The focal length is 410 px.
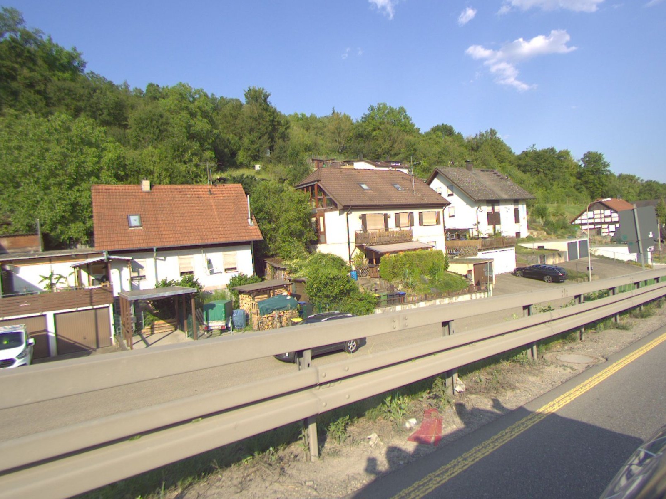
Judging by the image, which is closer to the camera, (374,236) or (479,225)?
(374,236)

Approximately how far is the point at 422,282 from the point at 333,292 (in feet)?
35.2

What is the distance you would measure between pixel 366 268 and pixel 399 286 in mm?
3602

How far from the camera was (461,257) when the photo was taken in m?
38.7

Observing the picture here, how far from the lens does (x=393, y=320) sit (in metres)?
25.7

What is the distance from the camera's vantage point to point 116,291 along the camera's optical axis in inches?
1008

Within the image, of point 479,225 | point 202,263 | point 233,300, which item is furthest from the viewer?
point 479,225

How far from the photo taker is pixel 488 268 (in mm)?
31677

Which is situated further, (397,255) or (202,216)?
(397,255)

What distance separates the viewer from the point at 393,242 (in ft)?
112

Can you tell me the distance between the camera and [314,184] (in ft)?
115

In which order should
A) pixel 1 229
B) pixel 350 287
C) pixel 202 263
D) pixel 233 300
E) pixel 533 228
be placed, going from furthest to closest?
pixel 533 228, pixel 1 229, pixel 202 263, pixel 233 300, pixel 350 287

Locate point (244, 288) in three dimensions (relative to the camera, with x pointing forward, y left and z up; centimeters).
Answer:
(2396, 514, -218)

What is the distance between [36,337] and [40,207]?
47.2 ft

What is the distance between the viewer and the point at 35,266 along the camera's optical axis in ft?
86.2

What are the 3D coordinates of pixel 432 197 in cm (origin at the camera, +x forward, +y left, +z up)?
(3907, -931, 469)

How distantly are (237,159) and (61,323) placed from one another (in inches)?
2241

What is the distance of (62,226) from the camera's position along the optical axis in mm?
31303

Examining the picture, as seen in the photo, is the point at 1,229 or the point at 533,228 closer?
the point at 1,229

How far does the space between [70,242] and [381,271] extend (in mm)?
26621

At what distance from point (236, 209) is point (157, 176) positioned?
10538mm

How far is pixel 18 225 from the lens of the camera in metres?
29.8

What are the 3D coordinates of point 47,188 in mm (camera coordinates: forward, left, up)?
(32630, 23049, 4730)
